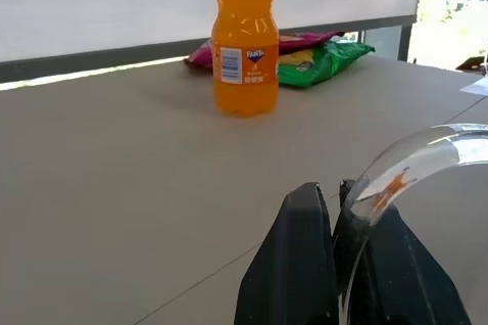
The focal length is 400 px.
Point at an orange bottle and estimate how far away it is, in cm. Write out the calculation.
Location: (244, 31)
Edge pixels: (215, 21), (274, 21)
Size in pixels = 274 - 215 = 59 px
Physical size ≈ 5.4 cm
Distance from the camera = focal length · physical size / size in pixels = 400 · 5.4 / 59 = 36.6 cm
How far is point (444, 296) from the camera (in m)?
0.064
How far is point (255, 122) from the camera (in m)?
0.387
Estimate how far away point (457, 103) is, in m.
0.464
